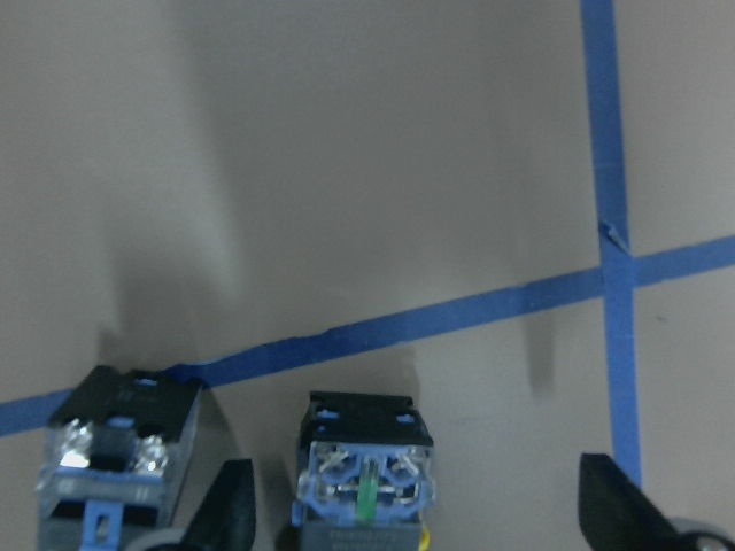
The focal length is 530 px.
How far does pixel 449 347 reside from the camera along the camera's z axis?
0.17 meters

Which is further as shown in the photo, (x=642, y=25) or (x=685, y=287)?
(x=685, y=287)

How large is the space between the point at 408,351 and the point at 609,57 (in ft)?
0.34

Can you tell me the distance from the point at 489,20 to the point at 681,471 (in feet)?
0.54

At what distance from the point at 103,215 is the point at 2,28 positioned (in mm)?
51

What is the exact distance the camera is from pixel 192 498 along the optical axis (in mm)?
167

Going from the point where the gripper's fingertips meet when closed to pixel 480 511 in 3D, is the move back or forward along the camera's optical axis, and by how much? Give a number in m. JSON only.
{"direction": "forward", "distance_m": 0.022}

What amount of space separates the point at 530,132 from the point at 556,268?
0.138ft

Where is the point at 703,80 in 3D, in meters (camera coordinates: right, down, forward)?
(0.098, -0.058, 0.157)

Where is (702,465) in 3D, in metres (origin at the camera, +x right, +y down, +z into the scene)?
(0.119, 0.067, 0.190)

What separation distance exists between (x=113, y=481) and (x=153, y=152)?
0.08 metres

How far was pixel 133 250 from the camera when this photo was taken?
148 millimetres

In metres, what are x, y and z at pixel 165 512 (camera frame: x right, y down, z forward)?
(-0.050, 0.057, 0.129)

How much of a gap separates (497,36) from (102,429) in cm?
14.3

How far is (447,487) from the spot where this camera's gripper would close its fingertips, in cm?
2.6

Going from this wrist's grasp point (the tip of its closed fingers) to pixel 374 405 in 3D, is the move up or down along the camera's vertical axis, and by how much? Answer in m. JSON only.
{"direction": "up", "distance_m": 0.019}

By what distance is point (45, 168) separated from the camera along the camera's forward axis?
14.1 centimetres

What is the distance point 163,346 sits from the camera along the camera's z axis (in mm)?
155

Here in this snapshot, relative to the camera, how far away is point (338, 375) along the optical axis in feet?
0.54

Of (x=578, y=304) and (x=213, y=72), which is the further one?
(x=578, y=304)

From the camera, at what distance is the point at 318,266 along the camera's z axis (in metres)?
0.16

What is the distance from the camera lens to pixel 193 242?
150mm

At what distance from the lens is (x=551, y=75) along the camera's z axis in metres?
0.15

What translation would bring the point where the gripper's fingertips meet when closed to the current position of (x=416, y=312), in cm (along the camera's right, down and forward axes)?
(0.1, -4.7, 0.2)

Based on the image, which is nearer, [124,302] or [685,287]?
[124,302]
